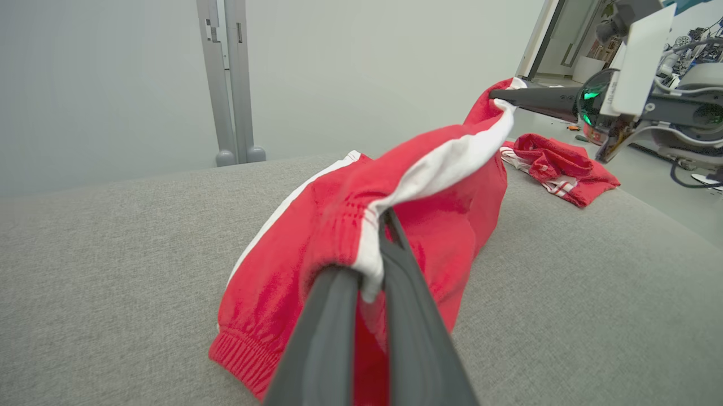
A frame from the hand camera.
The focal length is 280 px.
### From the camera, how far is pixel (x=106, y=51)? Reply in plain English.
The distance from the camera to pixel (x=106, y=51) is 43.8 cm.

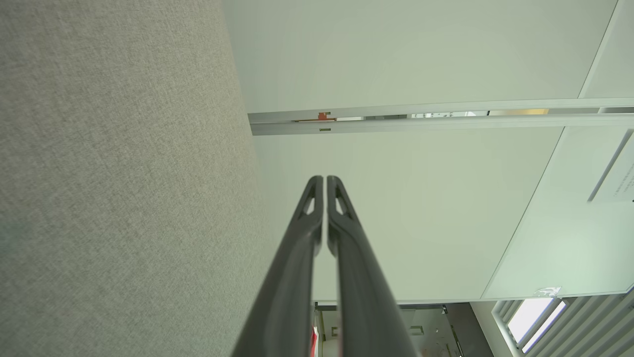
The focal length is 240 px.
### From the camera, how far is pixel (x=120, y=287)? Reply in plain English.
The distance from the camera to pixel (x=120, y=287) is 16.0 cm.

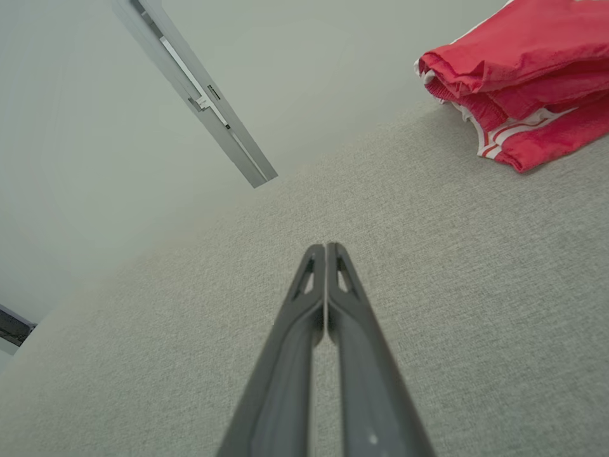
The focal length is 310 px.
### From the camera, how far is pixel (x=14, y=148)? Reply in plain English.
The distance from the camera to pixel (x=14, y=148) is 75.9 cm.

